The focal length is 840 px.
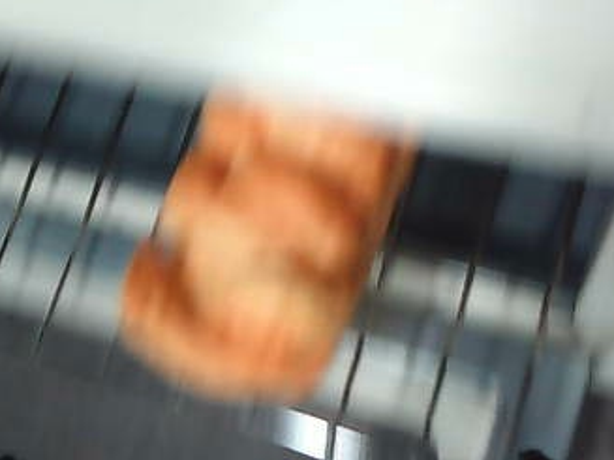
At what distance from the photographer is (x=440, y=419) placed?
0.286 meters

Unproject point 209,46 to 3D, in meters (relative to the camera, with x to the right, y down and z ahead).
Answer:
(-0.013, -0.025, 0.117)

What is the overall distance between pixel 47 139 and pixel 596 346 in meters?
0.214

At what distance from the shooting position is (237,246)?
0.655ft

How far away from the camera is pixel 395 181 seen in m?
0.212

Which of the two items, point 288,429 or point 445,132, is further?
point 288,429

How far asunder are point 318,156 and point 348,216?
0.053 feet

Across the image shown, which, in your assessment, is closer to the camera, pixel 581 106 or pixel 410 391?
pixel 581 106

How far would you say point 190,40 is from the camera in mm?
118

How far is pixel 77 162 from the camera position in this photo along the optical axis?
31.7cm

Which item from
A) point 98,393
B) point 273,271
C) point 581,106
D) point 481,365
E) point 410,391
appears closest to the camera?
point 581,106

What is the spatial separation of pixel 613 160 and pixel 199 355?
0.119 metres

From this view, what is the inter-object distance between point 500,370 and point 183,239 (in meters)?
0.121

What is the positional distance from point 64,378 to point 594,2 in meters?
0.271

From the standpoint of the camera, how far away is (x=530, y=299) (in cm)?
25.9

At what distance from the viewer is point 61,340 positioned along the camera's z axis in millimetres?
333

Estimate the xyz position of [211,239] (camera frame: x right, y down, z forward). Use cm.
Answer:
(-2.3, 0.2, 20.2)

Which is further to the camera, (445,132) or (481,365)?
(481,365)

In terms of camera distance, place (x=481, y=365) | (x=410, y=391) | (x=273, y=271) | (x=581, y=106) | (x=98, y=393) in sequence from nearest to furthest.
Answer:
1. (x=581, y=106)
2. (x=273, y=271)
3. (x=481, y=365)
4. (x=410, y=391)
5. (x=98, y=393)

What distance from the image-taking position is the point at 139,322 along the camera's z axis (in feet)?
0.667

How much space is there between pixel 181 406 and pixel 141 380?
2.0 centimetres

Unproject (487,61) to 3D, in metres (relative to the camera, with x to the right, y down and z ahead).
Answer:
(0.022, -0.021, 0.107)

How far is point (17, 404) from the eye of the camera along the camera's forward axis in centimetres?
32.8
